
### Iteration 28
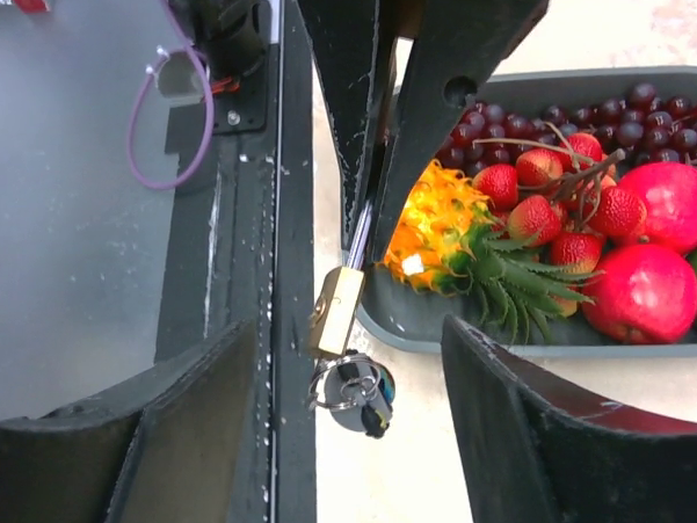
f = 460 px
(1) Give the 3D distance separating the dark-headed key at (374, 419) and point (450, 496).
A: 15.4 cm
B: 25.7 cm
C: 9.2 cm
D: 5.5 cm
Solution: B

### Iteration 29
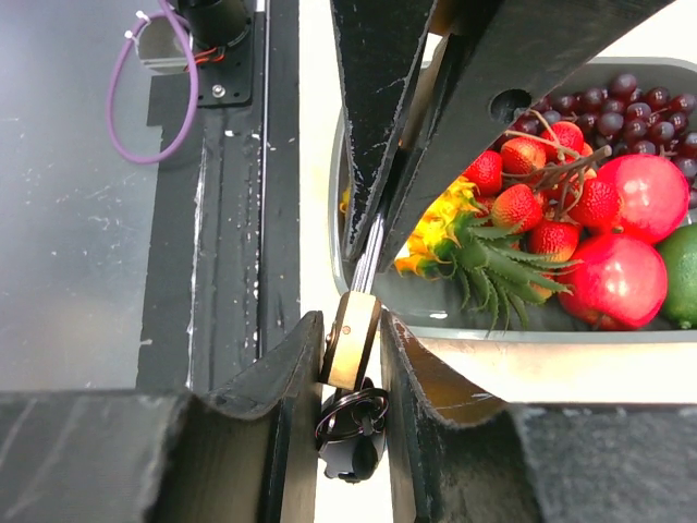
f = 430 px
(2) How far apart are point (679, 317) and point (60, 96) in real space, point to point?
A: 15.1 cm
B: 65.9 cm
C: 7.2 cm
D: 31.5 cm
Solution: B
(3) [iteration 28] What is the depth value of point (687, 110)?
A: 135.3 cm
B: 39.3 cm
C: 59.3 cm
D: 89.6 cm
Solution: B
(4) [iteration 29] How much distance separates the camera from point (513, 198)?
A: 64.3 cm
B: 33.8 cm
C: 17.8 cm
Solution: B
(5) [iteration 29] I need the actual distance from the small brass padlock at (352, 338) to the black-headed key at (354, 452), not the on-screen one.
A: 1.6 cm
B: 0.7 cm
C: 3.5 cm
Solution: C
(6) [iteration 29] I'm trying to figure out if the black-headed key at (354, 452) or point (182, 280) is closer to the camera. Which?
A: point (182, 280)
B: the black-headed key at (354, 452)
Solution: B
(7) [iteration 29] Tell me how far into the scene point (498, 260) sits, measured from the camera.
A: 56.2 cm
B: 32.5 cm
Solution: B
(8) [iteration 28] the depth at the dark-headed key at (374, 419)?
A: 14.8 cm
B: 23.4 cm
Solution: A
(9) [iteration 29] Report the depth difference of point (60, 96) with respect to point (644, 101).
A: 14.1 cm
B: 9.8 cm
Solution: B
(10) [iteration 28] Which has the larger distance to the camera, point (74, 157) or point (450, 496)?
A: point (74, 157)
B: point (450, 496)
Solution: A
